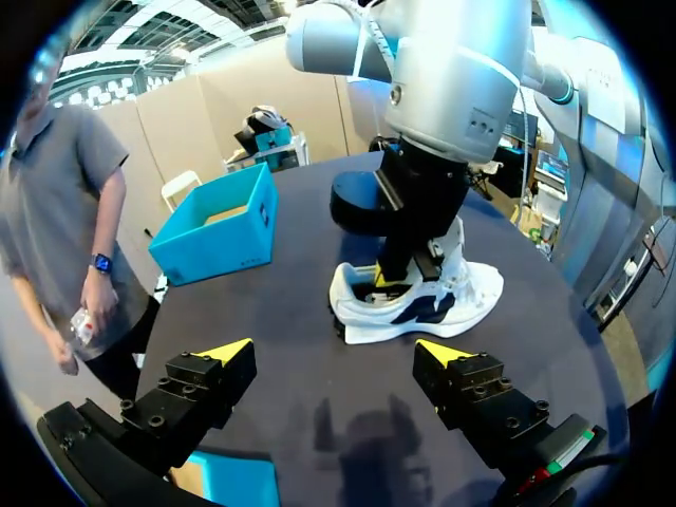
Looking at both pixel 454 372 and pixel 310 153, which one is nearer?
pixel 454 372

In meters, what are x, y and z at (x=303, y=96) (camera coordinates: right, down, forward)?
(-0.326, -1.649, 1.814)

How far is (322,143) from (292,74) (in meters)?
0.858

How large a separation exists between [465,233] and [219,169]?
108.35 inches

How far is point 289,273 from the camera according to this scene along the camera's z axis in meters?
0.468

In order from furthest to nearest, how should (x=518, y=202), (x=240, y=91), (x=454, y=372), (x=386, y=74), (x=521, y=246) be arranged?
(x=518, y=202), (x=240, y=91), (x=521, y=246), (x=386, y=74), (x=454, y=372)

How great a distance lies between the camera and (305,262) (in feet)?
1.588

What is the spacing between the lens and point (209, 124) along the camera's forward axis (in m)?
1.982

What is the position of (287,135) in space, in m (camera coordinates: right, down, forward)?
(-0.423, -1.089, 1.725)

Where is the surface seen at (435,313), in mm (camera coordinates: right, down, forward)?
(141, 76, 287)

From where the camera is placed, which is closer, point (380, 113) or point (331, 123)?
point (380, 113)

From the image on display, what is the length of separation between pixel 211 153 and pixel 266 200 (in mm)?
2326

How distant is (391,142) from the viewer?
163.0cm

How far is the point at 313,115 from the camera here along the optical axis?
6.445 feet

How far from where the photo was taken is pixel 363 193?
180 mm

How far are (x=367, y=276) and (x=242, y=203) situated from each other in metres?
0.630

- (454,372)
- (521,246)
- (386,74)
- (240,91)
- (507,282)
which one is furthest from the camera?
(240,91)

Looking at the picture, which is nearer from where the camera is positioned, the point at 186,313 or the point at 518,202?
the point at 186,313

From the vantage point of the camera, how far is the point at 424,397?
244 millimetres

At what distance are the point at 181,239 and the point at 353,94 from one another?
2190 mm

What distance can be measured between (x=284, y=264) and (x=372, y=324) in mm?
264

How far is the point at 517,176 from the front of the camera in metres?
1.736

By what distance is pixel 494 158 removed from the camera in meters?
1.929
